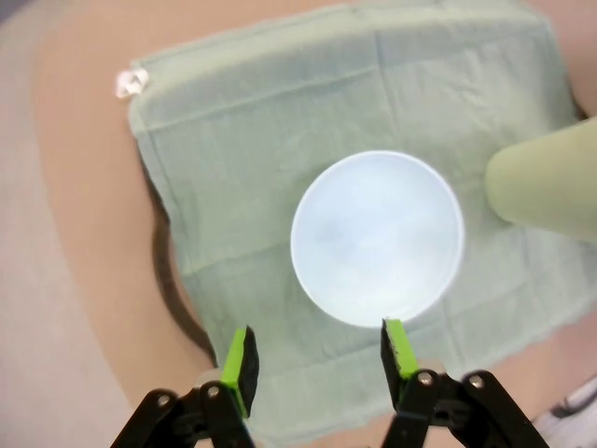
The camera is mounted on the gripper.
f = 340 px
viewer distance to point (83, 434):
24.4 cm
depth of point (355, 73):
23.9 cm
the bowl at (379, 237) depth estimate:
23.0 cm
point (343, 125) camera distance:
24.4 cm
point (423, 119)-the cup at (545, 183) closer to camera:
the cup at (545, 183)
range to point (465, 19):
22.9 cm
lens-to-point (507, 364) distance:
30.1 cm
